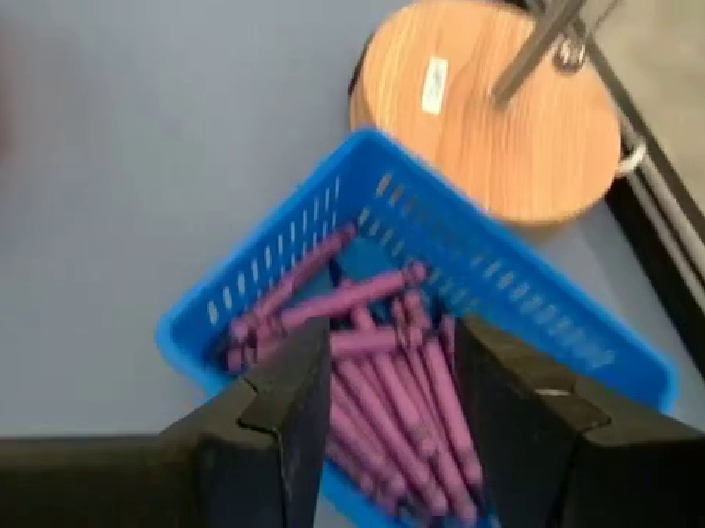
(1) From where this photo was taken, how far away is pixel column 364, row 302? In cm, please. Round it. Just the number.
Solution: 20
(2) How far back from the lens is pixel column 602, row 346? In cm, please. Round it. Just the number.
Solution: 18
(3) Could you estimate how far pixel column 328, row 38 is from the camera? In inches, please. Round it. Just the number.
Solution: 11
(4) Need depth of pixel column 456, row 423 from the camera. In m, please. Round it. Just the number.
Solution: 0.19
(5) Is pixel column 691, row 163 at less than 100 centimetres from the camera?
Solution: No
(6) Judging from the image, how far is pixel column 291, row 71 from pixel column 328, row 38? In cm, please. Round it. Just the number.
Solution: 3
